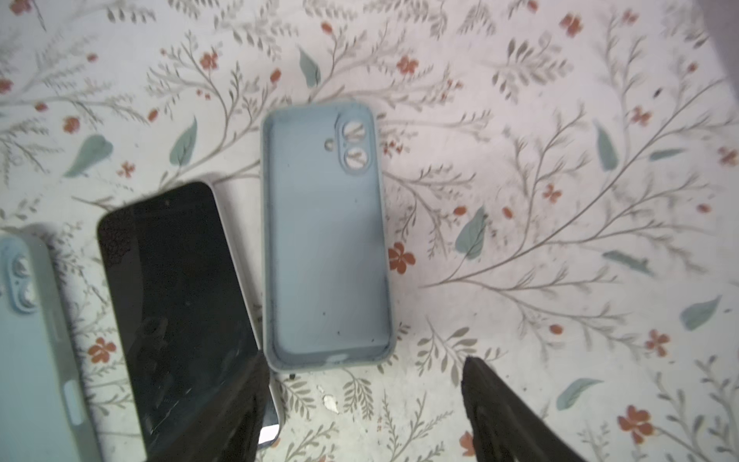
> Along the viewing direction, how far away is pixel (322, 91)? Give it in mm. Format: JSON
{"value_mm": 177}
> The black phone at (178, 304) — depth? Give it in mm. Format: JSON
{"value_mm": 149}
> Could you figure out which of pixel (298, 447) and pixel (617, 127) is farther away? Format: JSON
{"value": "pixel (617, 127)"}
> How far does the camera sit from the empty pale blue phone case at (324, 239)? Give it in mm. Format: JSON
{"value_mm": 164}
